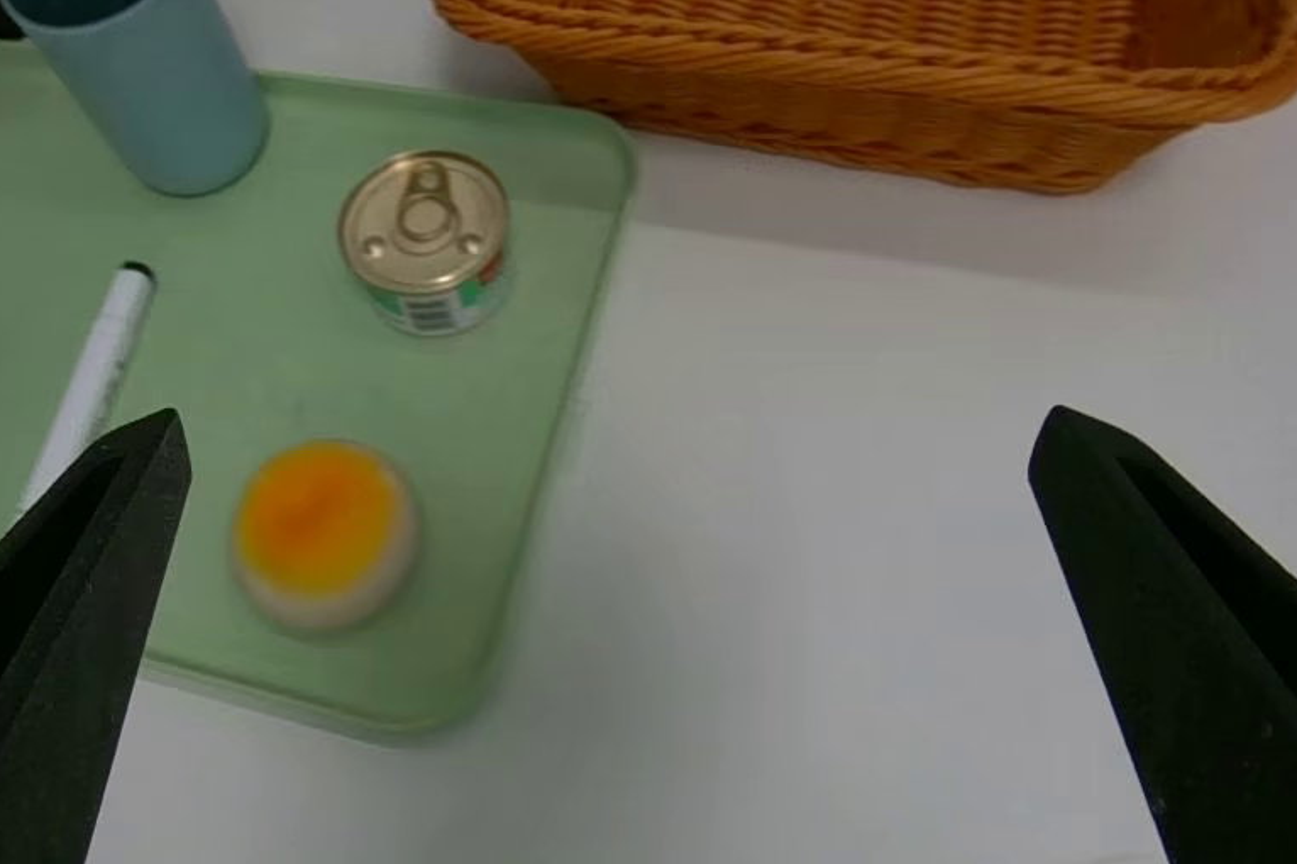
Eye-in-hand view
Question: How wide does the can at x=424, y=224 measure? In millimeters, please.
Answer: Approximately 64 mm

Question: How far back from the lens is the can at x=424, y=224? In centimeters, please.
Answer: Approximately 41.3 cm

